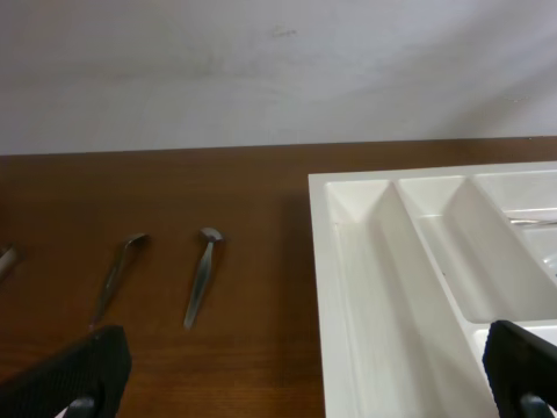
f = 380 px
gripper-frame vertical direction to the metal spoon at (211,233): down
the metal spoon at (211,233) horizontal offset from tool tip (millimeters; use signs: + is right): -109
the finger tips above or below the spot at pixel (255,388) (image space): above
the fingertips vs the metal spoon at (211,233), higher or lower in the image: lower
